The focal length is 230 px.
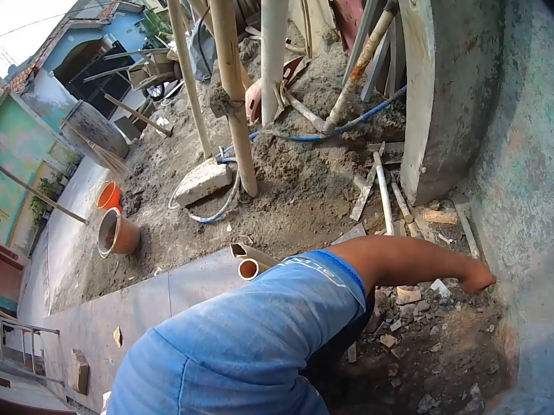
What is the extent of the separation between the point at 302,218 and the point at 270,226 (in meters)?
0.137

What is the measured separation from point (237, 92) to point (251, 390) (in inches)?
25.58

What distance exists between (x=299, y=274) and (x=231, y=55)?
21.78 inches

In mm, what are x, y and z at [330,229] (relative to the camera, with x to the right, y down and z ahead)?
(200, 81, 836)

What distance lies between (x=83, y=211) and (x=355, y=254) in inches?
134.61

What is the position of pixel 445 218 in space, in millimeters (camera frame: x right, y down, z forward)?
(609, 32, 651)

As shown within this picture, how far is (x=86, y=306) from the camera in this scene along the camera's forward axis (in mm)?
1063

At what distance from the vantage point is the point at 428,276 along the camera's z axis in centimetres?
27.2

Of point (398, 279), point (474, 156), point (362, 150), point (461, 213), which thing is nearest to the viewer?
point (398, 279)

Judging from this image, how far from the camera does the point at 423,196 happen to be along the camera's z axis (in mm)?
657

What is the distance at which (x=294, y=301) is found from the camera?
0.167 meters

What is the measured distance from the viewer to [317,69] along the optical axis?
970 millimetres

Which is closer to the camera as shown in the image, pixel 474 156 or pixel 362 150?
pixel 474 156

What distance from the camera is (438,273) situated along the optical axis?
276mm

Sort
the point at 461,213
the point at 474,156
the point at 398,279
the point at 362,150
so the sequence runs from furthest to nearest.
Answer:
the point at 362,150 > the point at 461,213 > the point at 474,156 > the point at 398,279

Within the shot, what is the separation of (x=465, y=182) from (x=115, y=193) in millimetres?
2176

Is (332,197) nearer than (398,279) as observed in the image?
No

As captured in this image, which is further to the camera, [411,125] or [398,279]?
[411,125]

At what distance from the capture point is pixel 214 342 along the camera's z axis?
11.9cm

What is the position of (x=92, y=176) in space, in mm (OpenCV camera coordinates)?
(-3340, -607, 3088)

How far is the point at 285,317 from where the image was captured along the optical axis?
15.1 cm

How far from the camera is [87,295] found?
45.10 inches

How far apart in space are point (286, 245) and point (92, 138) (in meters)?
2.506
